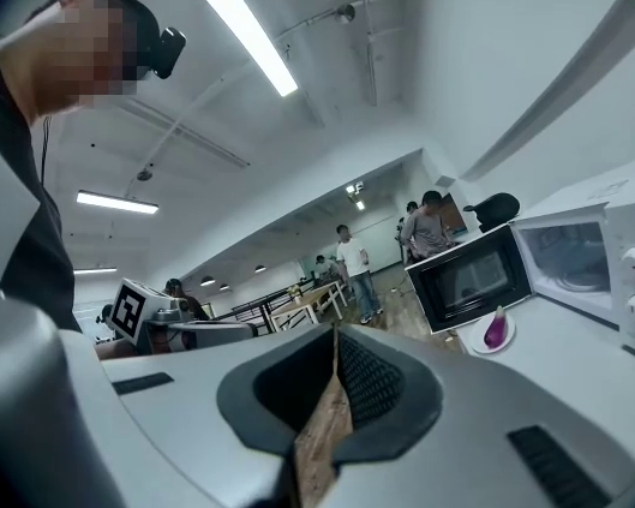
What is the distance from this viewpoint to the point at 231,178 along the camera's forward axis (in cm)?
320.1

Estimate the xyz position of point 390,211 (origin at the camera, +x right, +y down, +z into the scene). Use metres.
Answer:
(1.858, -1.065, 4.289)

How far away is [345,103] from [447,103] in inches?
64.55

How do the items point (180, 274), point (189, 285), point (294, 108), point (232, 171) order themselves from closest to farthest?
point (294, 108) < point (232, 171) < point (180, 274) < point (189, 285)

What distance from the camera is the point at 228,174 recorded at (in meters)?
3.211

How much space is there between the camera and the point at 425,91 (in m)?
1.484

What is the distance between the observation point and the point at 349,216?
461.7 cm

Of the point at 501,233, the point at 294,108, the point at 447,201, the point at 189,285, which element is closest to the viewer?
the point at 501,233

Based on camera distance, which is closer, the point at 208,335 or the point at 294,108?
the point at 208,335

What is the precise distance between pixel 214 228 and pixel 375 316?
3.495 metres

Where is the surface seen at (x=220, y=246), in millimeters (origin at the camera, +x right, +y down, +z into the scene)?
(-1895, -119, 3376)

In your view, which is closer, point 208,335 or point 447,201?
point 208,335

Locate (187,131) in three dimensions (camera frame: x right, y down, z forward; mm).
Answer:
(-1740, -1533, 1829)

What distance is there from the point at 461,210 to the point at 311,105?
274.2cm

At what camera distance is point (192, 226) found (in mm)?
3600

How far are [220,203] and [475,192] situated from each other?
4.317 m

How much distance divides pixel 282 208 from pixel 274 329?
210.0 cm

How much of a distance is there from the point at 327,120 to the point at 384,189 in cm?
238.7

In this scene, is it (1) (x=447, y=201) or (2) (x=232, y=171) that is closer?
(1) (x=447, y=201)

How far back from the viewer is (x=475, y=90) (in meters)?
0.827

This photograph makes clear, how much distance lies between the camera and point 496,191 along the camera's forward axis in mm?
1398

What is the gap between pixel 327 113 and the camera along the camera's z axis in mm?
2409

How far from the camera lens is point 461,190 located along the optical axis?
1.912 m
